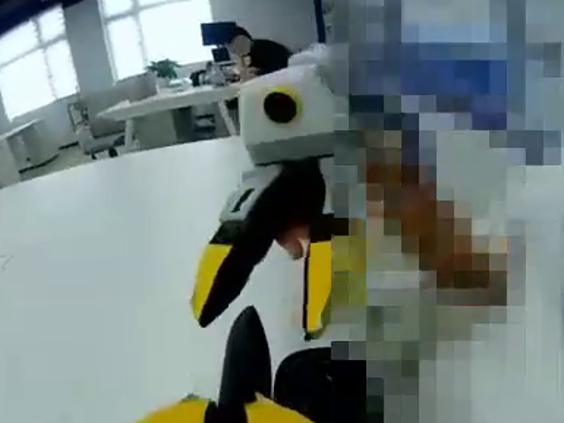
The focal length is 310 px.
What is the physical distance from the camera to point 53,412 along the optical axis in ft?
0.60

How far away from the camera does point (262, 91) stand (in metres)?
0.20

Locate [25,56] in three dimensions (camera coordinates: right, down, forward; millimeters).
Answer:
(-3724, -2664, 3120)

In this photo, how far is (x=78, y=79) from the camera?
11.770 feet

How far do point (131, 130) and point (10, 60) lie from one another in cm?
379.5

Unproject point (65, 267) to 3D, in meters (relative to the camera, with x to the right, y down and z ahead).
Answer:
(-0.323, 0.076, 0.376)

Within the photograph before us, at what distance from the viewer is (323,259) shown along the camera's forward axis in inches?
5.97

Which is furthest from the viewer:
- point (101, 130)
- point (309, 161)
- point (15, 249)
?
point (101, 130)

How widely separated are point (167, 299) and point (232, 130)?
78.42 inches

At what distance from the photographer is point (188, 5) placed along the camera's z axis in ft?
11.58

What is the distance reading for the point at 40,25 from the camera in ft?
9.78

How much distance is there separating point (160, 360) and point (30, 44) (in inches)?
211.57

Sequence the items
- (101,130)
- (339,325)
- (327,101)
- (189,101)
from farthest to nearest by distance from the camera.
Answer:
(101,130) → (189,101) → (339,325) → (327,101)

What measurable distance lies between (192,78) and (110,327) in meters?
2.48

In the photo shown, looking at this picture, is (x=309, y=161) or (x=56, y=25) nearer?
(x=309, y=161)

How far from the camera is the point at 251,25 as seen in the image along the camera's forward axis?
3.85 metres

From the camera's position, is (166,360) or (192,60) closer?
(166,360)

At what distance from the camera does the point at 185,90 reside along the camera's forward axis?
2.20 meters

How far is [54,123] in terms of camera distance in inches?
146.47

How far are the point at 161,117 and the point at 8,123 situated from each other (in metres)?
3.35

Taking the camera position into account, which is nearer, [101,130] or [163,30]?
[101,130]

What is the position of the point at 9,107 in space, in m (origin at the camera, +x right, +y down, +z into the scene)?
(-4.238, -1.945, 3.372)

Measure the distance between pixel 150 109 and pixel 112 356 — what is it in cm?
207.4
